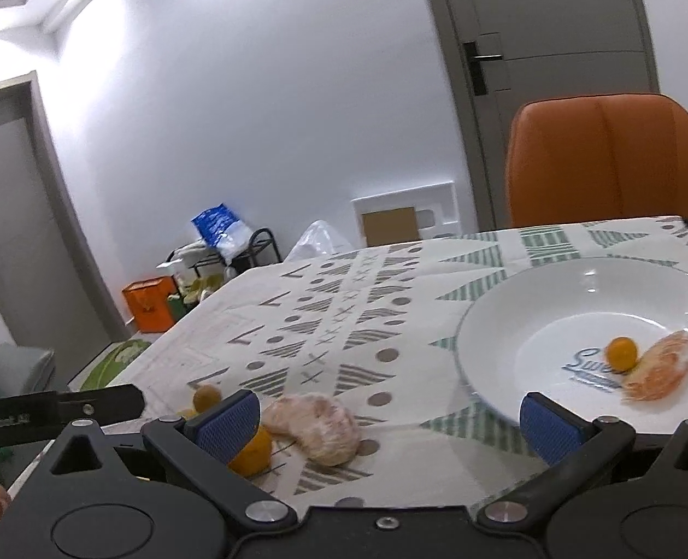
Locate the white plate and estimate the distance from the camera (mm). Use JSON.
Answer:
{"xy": [497, 318], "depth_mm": 289}

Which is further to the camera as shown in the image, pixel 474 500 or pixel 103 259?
pixel 103 259

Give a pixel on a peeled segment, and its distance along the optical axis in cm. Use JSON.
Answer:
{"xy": [660, 368], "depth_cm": 18.7}

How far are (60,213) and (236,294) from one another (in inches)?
96.62

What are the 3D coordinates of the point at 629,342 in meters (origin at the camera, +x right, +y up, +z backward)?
(0.184, -0.040, -0.215)

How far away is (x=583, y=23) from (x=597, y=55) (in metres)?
0.14

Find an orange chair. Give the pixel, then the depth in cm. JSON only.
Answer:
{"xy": [617, 160], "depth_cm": 62.8}

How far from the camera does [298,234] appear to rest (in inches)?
79.47

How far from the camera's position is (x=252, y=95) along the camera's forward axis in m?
1.76

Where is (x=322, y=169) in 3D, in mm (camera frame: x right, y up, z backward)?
(-103, 506, -1827)

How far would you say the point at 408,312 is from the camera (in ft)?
1.26

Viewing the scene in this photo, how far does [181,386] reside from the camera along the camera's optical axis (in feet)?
1.24

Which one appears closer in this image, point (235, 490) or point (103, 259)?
point (235, 490)

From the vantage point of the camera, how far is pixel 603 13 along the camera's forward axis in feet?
3.65

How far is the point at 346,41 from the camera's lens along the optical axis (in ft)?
5.01

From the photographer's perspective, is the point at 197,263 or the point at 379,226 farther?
the point at 197,263

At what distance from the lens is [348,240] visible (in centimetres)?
190.6

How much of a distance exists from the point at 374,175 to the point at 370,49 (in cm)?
56.2

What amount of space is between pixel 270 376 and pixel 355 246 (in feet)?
5.17

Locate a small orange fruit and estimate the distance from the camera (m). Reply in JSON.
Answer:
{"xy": [623, 354], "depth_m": 0.214}

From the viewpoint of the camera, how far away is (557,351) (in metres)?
0.26
